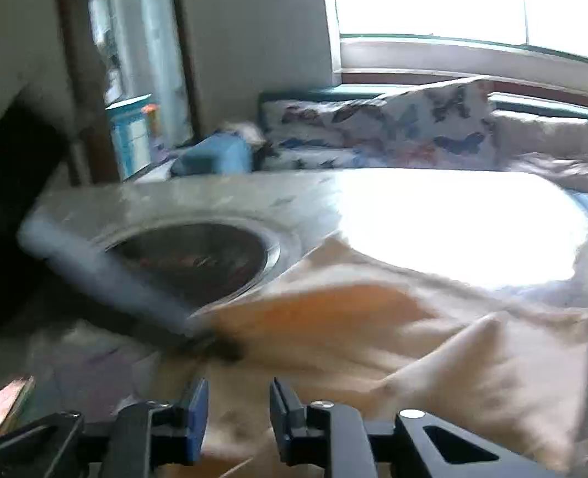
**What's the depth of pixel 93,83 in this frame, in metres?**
2.363 metres

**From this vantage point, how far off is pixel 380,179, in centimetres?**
68.2 centimetres

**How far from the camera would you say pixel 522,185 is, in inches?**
25.5 inches

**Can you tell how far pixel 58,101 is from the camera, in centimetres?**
229.4 centimetres

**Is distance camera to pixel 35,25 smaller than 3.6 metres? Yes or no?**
Yes

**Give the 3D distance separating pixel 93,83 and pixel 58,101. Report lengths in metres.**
0.261 metres

